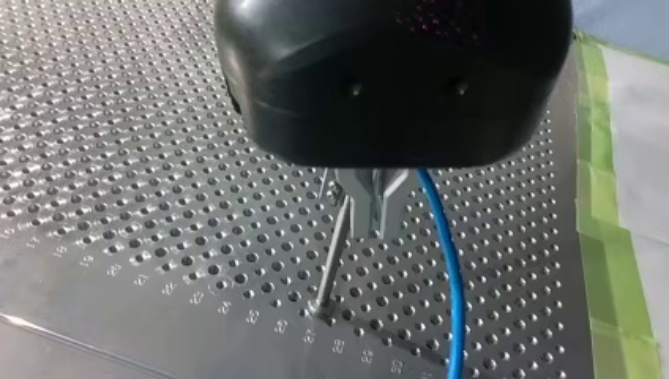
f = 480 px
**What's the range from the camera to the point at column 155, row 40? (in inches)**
20.9

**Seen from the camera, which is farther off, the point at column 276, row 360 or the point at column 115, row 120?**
point at column 115, row 120

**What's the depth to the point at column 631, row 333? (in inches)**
14.3

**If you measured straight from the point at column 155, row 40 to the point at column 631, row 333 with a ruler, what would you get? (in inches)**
21.1

